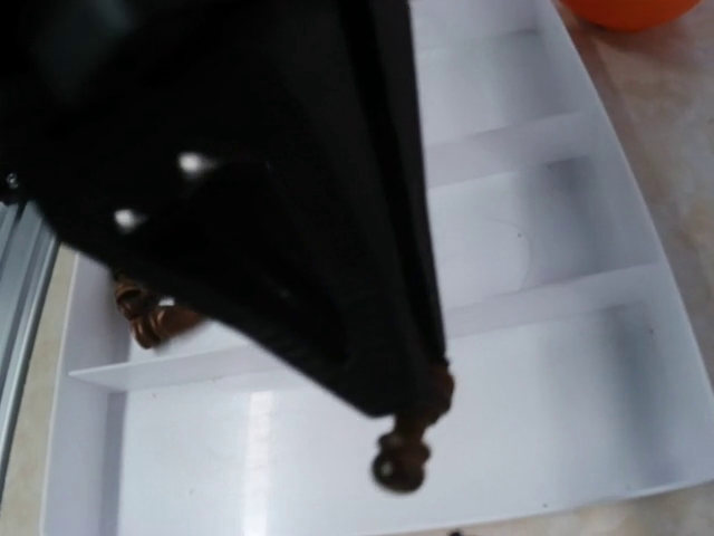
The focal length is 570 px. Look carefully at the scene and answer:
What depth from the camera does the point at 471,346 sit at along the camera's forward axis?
0.24 meters

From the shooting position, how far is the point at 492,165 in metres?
0.27

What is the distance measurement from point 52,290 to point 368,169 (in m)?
0.30

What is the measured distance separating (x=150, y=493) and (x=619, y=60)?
0.33 meters

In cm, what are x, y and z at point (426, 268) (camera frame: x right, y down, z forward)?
(1.5, 0.0, 11.0)

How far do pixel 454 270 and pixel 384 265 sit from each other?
17.2 cm

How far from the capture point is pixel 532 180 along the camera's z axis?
0.877ft

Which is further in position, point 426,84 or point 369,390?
point 426,84

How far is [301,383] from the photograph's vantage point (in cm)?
25.0

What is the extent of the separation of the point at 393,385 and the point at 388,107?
0.164 feet

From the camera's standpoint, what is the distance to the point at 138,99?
7.3 cm

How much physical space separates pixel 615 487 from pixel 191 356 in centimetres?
18.0

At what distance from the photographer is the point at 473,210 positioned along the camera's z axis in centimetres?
26.8

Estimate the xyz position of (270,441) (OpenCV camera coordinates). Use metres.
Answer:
(-0.035, 0.076, 0.241)

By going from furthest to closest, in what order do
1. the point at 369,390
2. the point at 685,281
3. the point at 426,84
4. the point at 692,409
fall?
1. the point at 426,84
2. the point at 685,281
3. the point at 692,409
4. the point at 369,390

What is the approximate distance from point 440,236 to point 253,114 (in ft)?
0.67

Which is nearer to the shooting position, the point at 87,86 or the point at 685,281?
the point at 87,86

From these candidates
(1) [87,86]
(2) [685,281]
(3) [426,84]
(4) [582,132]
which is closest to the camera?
(1) [87,86]

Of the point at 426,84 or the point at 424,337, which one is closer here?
the point at 424,337

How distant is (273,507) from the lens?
227mm

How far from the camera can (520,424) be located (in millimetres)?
217

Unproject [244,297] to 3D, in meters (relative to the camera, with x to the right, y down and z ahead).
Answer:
(-0.020, 0.005, 0.105)

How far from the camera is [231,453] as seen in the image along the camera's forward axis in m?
0.24
